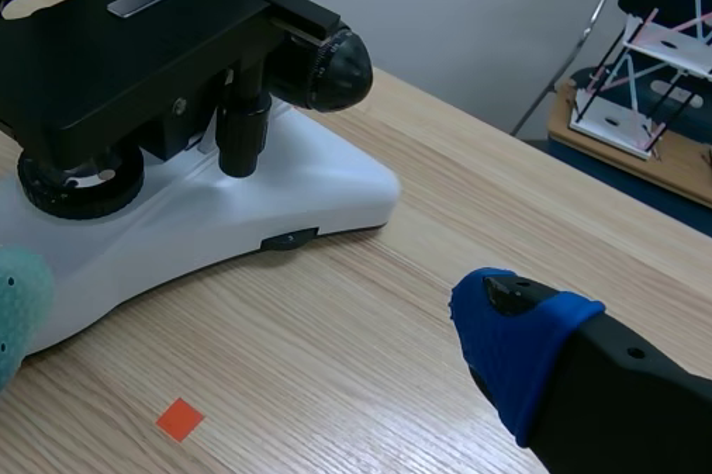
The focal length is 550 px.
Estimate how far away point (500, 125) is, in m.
1.50
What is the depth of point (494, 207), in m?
0.46
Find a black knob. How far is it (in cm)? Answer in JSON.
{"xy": [329, 76], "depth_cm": 27.4}
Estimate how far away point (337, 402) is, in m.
0.34
